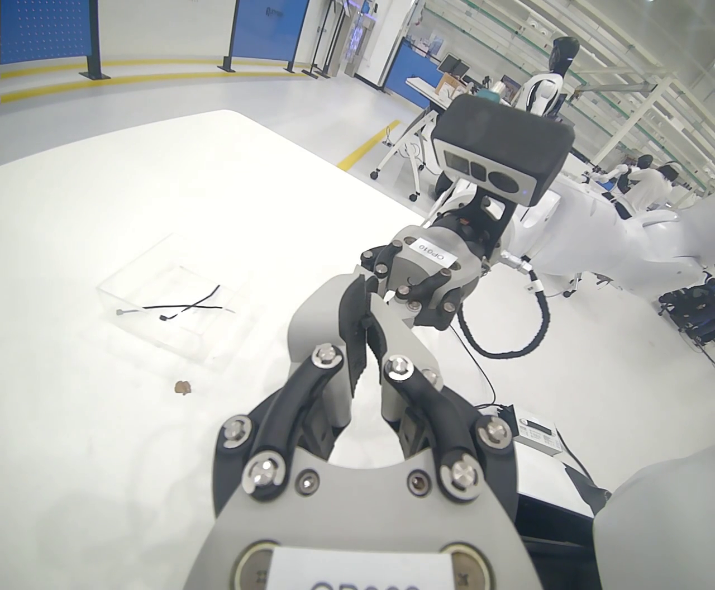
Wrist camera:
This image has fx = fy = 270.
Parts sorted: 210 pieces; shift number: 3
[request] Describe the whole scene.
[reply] A robot gripper reaches over a white table that holds a clear, shallow container with thin black cable-like pieces and a small brown object beside it. Another robot arm with a dark camera-like unit is close by. Behind them is a bright workshop with white robots, blue panels and work tables.
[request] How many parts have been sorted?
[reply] 210 pieces
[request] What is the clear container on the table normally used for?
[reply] Holding small items
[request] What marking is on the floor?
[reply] There are yellow lines on the grey floor.
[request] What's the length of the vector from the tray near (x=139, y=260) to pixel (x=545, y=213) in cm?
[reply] ~41.9cm.
